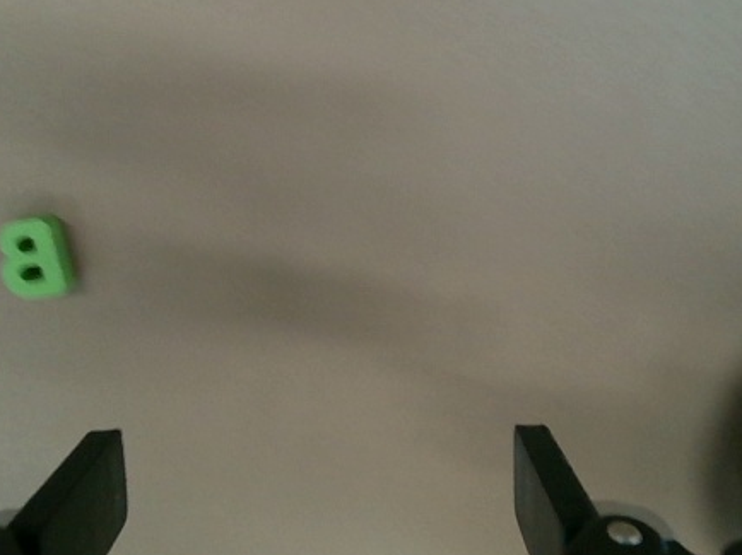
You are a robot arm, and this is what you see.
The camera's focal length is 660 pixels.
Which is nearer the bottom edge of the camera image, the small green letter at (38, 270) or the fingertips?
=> The fingertips are nearer the bottom of the camera image than the small green letter at (38, 270).
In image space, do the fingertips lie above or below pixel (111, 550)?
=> The fingertips appear above pixel (111, 550) in the picture.
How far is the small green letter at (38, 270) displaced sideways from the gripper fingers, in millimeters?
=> Just about 116 millimeters to the left.
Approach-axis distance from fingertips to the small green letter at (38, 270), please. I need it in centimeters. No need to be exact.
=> Estimated 10 centimeters.
